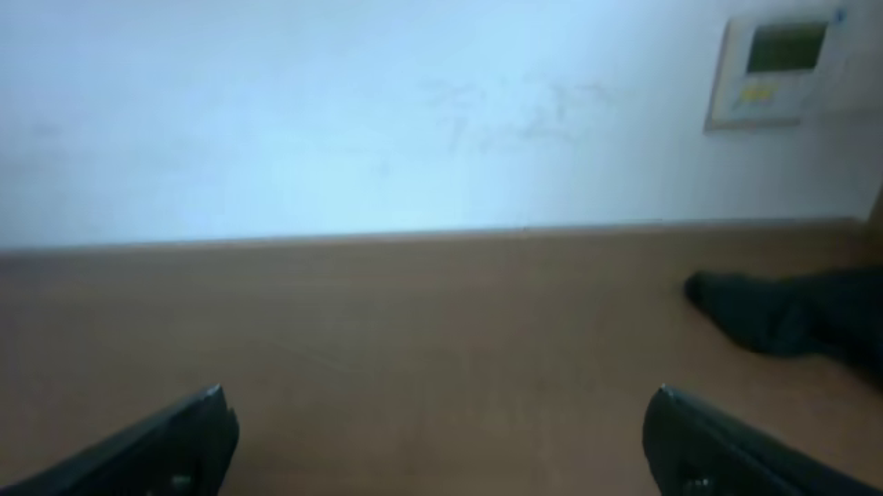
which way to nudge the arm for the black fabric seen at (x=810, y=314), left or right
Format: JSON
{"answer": "right"}

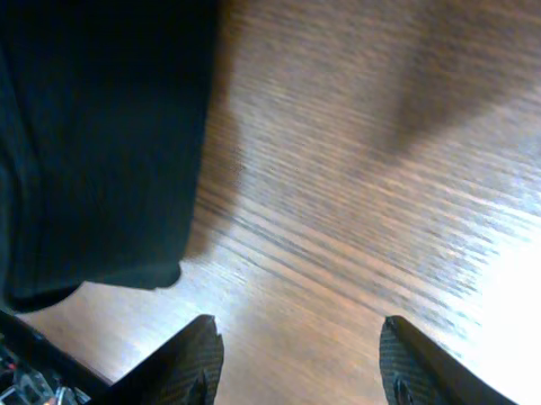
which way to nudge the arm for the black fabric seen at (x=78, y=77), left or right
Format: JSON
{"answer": "left"}

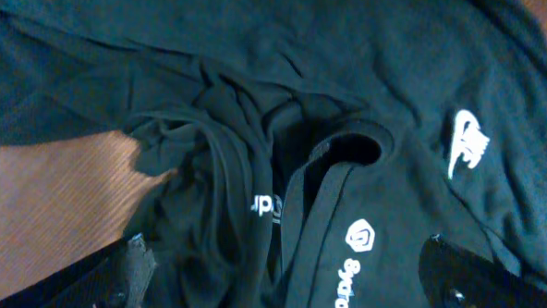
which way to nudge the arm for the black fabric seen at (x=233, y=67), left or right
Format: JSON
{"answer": "left"}

